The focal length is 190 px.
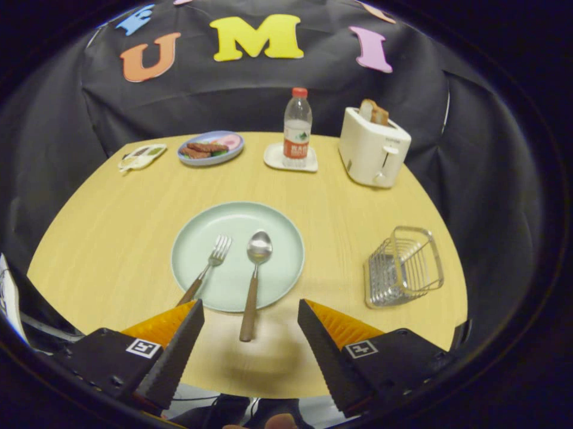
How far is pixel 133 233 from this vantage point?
279 mm

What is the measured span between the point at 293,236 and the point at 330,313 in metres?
0.185

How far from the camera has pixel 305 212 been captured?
1.187ft

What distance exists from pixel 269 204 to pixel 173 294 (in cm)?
24.9

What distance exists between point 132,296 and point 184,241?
0.141 metres

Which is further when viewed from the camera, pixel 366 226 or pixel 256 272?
pixel 366 226

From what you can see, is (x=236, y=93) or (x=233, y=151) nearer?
(x=233, y=151)

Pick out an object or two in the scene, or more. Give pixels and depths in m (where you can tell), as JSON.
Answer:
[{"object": "wire cutlery holder", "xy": [403, 266]}, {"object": "white toaster", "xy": [373, 149], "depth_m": 0.351}, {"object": "small packet", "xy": [141, 157], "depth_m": 0.464}, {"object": "fork", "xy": [213, 261], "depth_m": 0.257}, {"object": "pale green plate", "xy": [279, 238], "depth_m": 0.303}, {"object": "spoon", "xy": [255, 274], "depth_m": 0.251}]

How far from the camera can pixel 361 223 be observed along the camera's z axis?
1.158 feet

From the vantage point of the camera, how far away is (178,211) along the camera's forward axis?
1.088 ft

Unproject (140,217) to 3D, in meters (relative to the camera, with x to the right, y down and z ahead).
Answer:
(-0.293, 0.006, 0.308)

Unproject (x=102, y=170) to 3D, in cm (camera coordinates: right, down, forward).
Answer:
(-65.8, -20.0, 43.9)

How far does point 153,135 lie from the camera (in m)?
0.652

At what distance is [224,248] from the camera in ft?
0.923

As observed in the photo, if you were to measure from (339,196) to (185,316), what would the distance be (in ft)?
1.228

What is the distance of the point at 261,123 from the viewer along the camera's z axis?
2.246 ft

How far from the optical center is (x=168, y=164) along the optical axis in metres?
0.458

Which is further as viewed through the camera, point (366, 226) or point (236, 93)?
point (236, 93)
